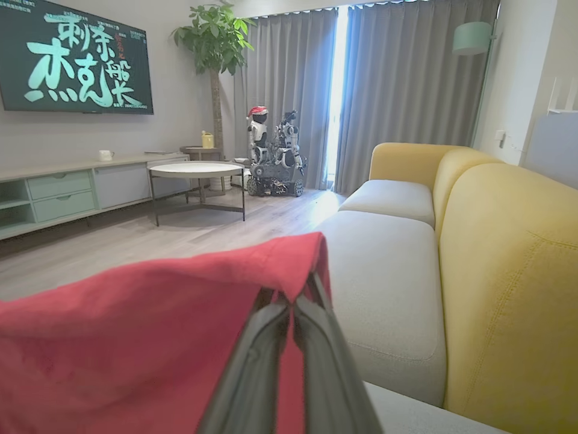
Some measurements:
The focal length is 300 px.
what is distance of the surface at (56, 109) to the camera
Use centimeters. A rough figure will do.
213 centimeters
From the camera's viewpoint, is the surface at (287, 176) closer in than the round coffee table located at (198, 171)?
no
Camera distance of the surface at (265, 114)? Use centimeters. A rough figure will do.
383 centimeters
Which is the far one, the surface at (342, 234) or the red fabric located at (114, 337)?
the surface at (342, 234)
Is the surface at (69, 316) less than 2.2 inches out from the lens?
no
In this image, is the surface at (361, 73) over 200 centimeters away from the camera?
yes
